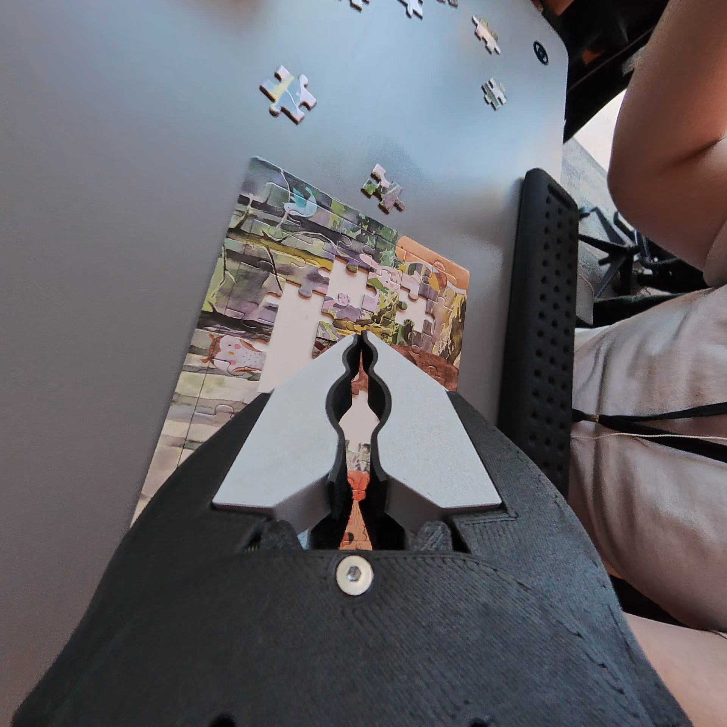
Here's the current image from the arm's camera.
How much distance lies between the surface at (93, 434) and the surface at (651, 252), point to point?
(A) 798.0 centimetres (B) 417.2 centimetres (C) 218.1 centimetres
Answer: (C) 218.1 centimetres
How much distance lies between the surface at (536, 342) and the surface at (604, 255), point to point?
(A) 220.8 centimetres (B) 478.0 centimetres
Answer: (A) 220.8 centimetres
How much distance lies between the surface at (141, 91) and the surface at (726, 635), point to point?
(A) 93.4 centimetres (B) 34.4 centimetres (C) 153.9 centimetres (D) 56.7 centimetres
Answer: (D) 56.7 centimetres
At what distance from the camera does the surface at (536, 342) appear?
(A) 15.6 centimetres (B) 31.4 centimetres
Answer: (B) 31.4 centimetres
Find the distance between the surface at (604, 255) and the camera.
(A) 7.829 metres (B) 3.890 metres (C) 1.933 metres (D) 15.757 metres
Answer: (C) 1.933 metres
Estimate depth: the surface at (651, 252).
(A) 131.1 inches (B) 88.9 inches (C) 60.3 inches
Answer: (C) 60.3 inches
